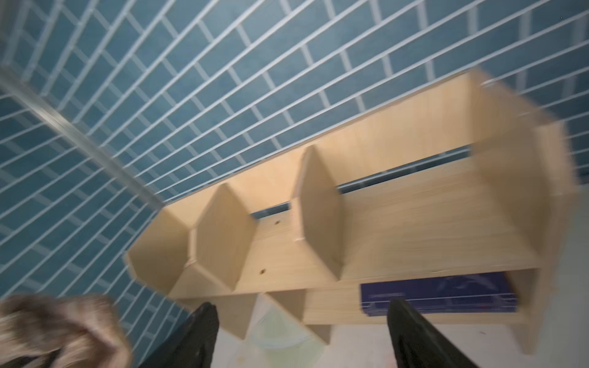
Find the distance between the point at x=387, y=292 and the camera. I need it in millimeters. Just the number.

316

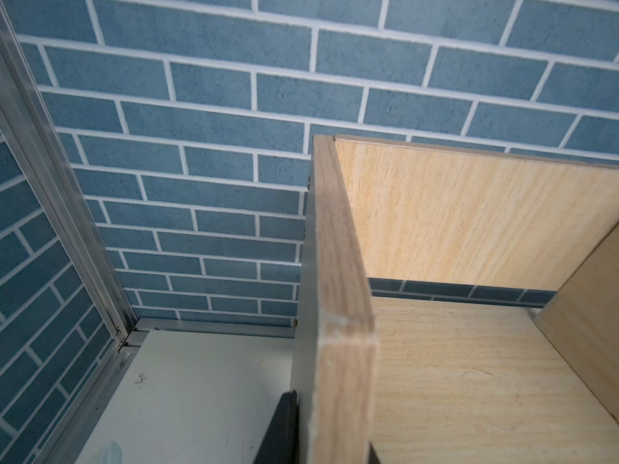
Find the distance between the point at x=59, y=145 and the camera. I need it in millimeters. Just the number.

332

